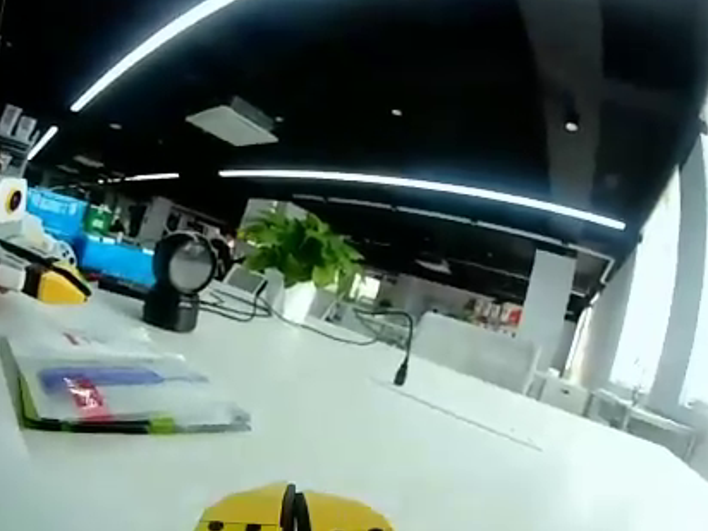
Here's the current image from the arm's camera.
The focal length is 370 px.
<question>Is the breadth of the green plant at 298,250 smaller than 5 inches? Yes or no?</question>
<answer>No</answer>
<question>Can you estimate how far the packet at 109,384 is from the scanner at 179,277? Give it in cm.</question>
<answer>28.9 centimeters</answer>
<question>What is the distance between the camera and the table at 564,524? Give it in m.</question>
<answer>0.192 meters</answer>
